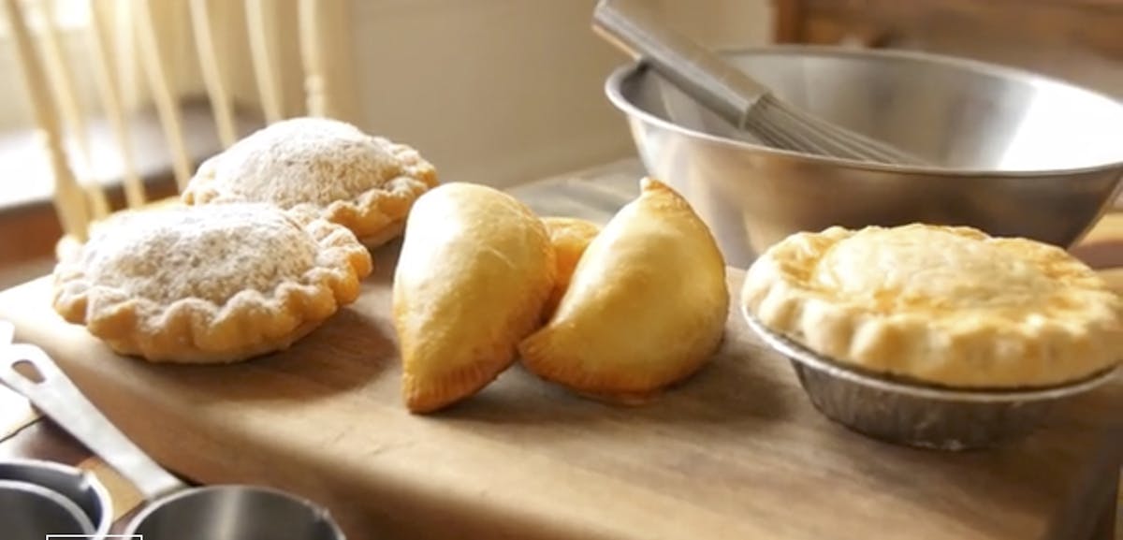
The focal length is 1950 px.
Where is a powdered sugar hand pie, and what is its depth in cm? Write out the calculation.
Location: (209, 280)
Opposite edges: (54, 293), (371, 269)
Size in pixels = √((371 - 54)² + (293 - 269)²) = 318 px
Physical size ≈ 12.4 cm
Distance = focal length × physical size / size in pixels = 1950 × 12.4 / 318 = 76.0 cm
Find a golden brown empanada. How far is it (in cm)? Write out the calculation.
Location: (467, 291)
Opposite edges: (433, 410), (494, 190)
Size in pixels = √((494 - 433)² + (410 - 190)²) = 228 px
Physical size ≈ 8.6 cm
Distance = focal length × physical size / size in pixels = 1950 × 8.6 / 228 = 73.6 cm
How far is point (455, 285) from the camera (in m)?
0.72
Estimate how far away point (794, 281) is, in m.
0.70
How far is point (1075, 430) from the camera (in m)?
0.70
